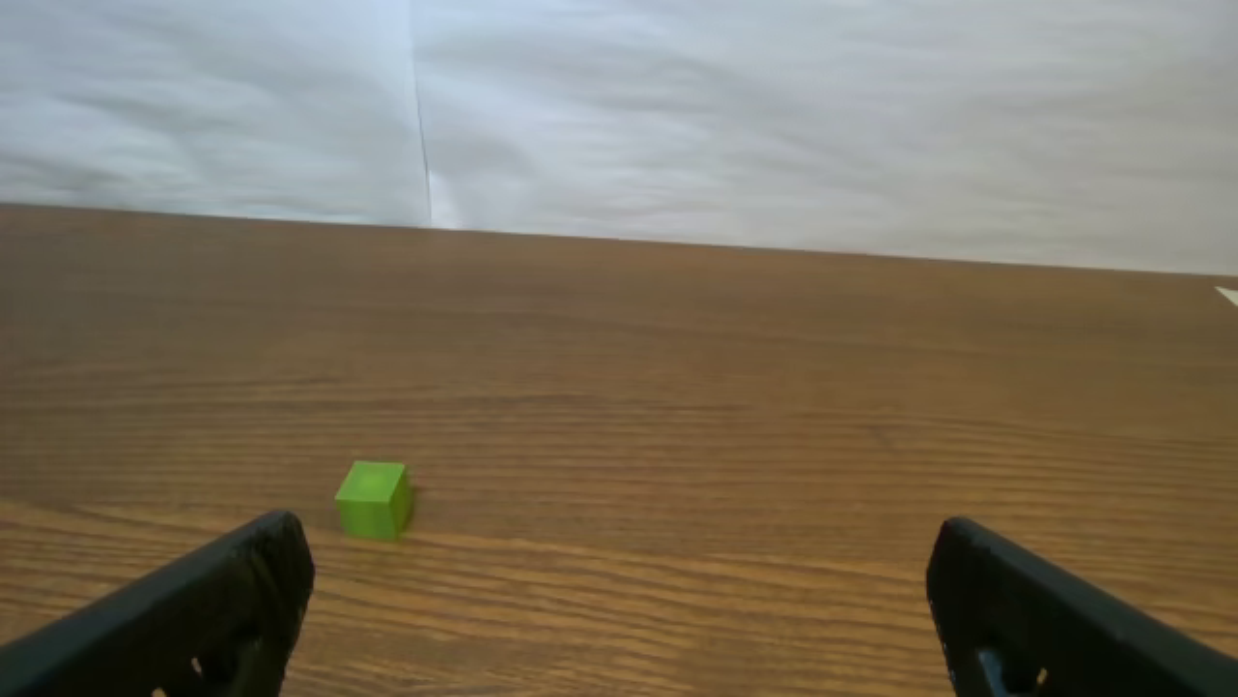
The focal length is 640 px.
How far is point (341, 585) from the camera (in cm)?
29.0
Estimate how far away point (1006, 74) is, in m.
0.545
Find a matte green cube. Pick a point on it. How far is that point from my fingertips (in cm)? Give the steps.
Where the fingertips would meet: pixel (618, 550), depth: about 9.9 cm
Matte green cube: pixel (376, 494), depth: about 30.4 cm
Forward = object depth - fingertip depth = 30.4 - 9.9 = 20.5 cm
Right of the fingertips: about -11.6 cm
Down from the fingertips: about 3.6 cm
Total distance = sqrt(forward^2 + right^2 + down^2) = sqrt(20.5^2 + (-11.6)^2 + 3.6^2) = 23.8 cm
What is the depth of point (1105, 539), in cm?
33.0
